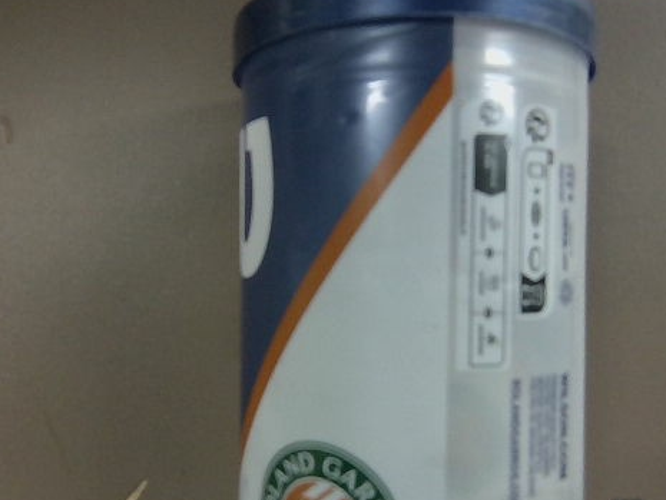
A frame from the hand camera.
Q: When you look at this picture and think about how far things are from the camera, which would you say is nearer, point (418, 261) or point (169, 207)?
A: point (418, 261)
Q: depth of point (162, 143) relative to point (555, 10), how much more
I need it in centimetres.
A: 6.6 centimeters
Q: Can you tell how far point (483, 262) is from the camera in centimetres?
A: 11.1 centimeters
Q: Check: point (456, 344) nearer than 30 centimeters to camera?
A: yes
